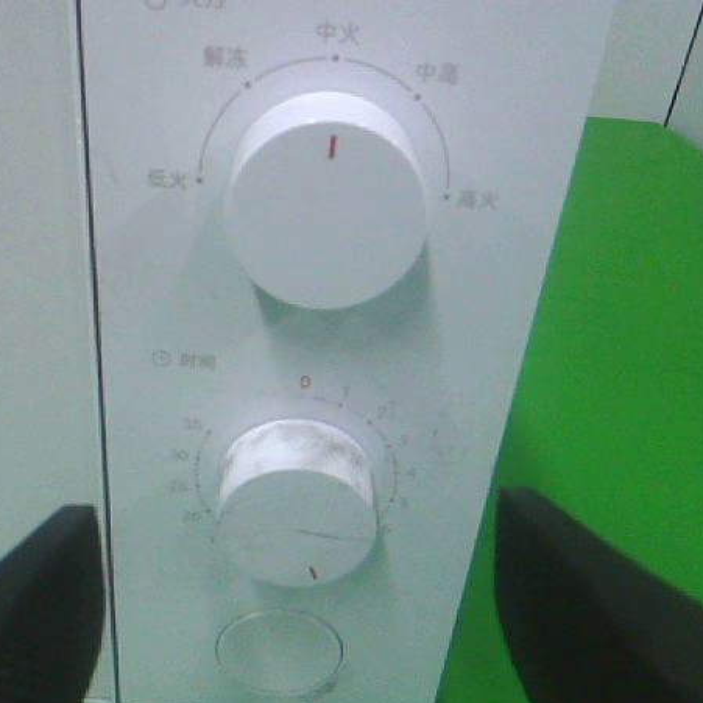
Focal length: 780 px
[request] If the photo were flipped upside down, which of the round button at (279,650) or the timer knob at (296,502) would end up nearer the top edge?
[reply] The round button.
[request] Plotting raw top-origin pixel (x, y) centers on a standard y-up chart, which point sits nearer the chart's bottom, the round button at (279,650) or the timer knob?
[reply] The timer knob.
